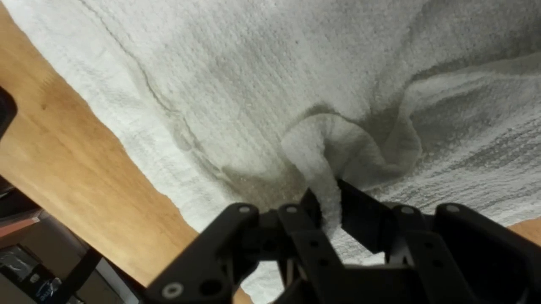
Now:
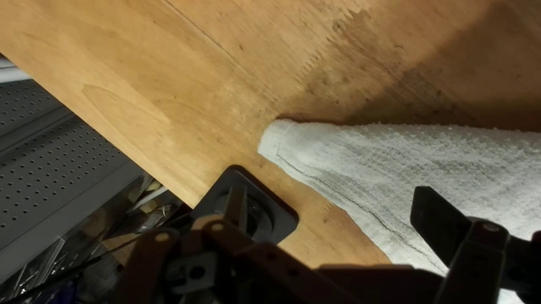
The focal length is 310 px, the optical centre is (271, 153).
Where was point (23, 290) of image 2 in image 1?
out of view
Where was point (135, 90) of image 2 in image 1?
out of view
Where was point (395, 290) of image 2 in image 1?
on the gripper
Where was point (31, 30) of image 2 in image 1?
out of view
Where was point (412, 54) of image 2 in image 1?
out of view
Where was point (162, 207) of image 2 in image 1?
hidden
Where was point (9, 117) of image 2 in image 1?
out of view
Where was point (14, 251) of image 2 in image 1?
out of view
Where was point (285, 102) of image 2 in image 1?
out of view
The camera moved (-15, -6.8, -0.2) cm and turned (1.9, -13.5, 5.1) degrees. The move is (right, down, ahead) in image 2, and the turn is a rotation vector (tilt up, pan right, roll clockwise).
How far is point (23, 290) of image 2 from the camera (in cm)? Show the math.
In image 1: out of view, so can't triangulate
Depth by eye: about 88.1 cm
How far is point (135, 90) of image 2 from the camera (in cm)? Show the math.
In image 1: out of view, so can't triangulate
Depth by eye: about 25.7 cm
